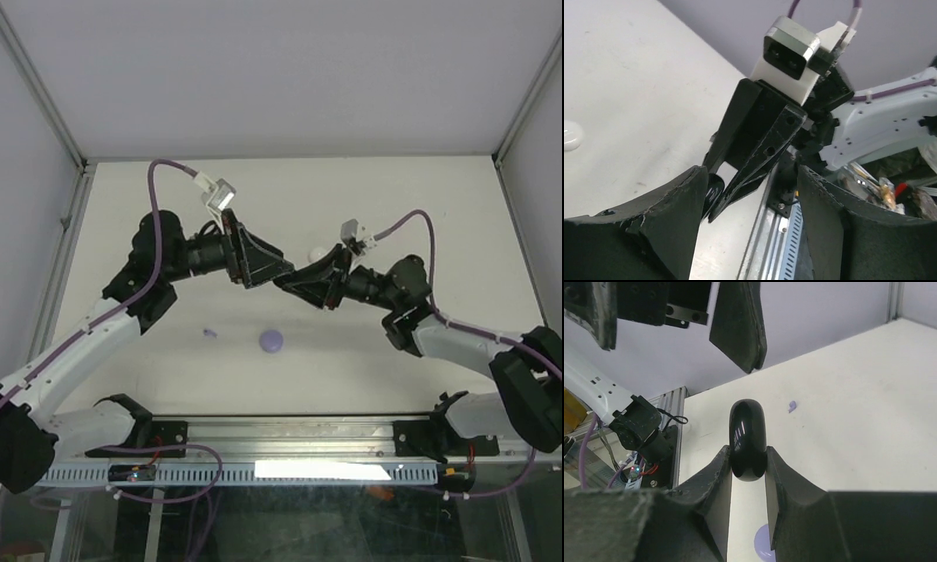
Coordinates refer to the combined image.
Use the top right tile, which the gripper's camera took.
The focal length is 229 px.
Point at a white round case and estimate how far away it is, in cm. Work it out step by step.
Position in the image: (571, 136)
Edges: (574, 122), (574, 149)
Apparent span = 149 - 122 = 27 px
Actual span ≈ 4.4 cm
Depth = focal length * actual span / apparent span = 229 * 4.4 / 27 = 37.3 cm
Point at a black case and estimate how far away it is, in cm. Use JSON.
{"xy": [713, 189], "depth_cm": 19.0}
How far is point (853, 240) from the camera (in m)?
0.064
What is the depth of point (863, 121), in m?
0.352
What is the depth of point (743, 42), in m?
0.723
